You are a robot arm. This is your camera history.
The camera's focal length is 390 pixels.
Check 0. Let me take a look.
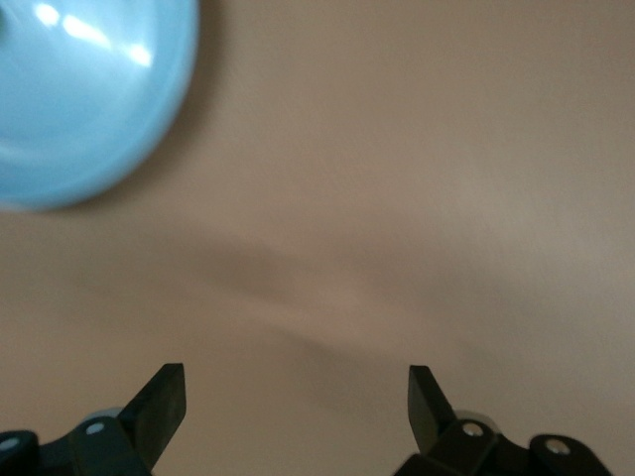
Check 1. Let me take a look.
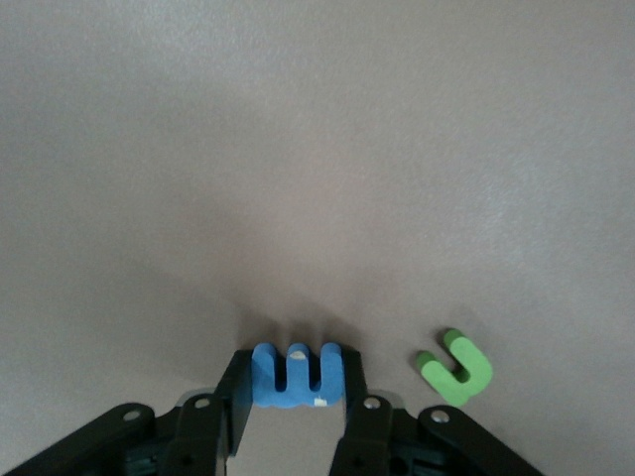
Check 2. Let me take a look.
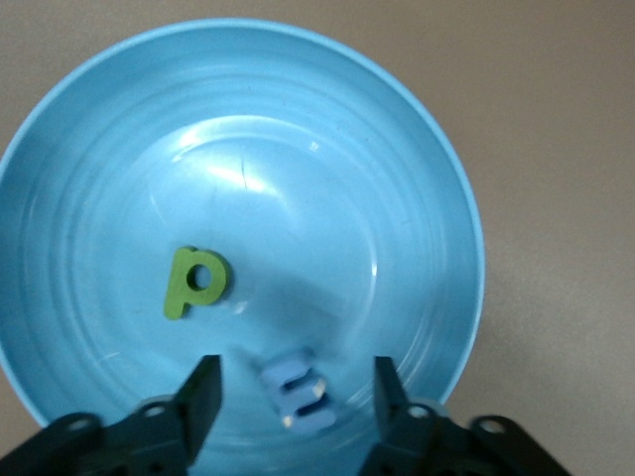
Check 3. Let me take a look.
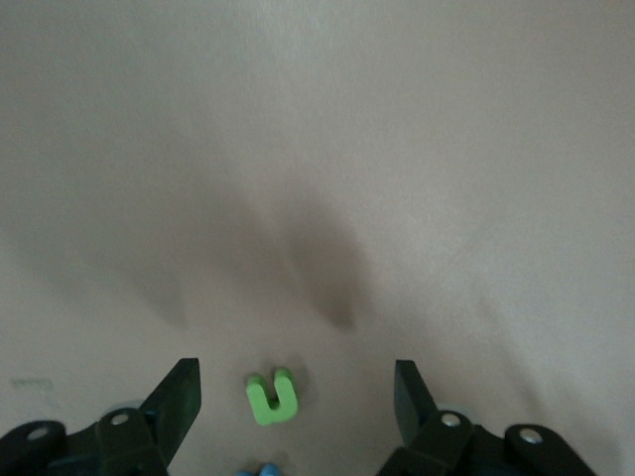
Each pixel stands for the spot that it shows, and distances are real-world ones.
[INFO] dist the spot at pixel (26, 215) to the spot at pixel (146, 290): 64 millimetres
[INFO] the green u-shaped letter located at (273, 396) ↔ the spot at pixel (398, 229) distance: 107 millimetres
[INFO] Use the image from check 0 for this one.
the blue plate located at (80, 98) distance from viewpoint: 203 millimetres
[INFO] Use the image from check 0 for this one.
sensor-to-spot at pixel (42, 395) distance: 242 millimetres
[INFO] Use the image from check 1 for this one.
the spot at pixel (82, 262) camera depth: 147 millimetres
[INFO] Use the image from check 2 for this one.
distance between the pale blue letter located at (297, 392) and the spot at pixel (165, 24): 171 millimetres
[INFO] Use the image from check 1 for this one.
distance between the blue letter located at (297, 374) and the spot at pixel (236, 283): 42 millimetres
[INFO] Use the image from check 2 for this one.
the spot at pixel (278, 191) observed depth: 170 millimetres
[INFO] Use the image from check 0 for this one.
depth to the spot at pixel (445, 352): 247 millimetres
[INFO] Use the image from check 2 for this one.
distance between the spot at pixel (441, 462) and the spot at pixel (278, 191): 118 millimetres
